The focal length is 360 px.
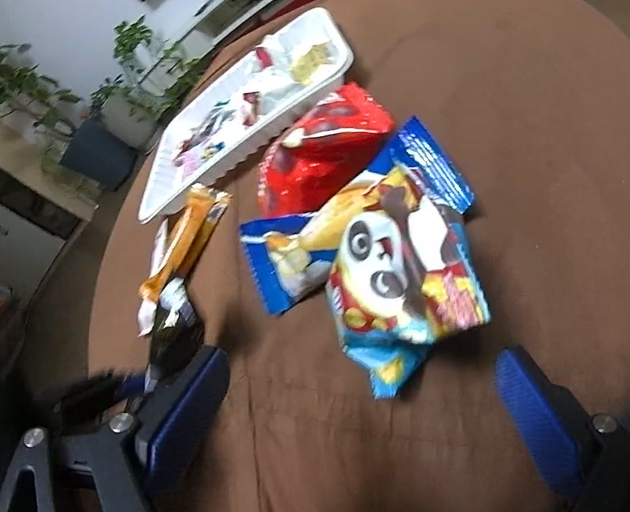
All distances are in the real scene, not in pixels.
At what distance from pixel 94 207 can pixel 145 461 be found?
2.972m

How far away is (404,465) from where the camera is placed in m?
0.130

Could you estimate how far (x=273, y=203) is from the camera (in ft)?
0.703

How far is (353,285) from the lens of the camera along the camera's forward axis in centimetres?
12.9

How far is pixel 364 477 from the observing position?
13.8 centimetres

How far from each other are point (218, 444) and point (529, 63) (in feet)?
1.038

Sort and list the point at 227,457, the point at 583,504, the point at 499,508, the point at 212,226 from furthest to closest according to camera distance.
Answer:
the point at 212,226, the point at 227,457, the point at 499,508, the point at 583,504

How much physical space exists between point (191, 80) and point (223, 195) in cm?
186.8

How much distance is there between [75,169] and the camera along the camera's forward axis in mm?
1953

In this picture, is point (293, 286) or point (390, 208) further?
point (293, 286)

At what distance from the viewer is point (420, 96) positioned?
0.219 m

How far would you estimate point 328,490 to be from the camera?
0.474 feet

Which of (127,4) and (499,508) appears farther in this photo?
(127,4)

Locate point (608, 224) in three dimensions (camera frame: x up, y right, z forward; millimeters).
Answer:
(13, 125, 114)

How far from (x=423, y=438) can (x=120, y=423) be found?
0.116m

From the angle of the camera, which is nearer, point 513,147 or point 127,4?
point 513,147

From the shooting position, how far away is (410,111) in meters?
0.218

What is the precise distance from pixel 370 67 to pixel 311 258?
0.190 metres

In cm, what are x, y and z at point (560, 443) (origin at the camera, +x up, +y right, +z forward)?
(-4.5, 5.5, 5.9)

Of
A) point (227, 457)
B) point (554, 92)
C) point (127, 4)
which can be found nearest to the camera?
point (554, 92)

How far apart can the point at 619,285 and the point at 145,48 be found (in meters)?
2.258

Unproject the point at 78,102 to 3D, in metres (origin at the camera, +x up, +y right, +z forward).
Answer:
(0.954, -1.560, 1.768)

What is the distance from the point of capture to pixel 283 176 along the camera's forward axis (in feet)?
0.687
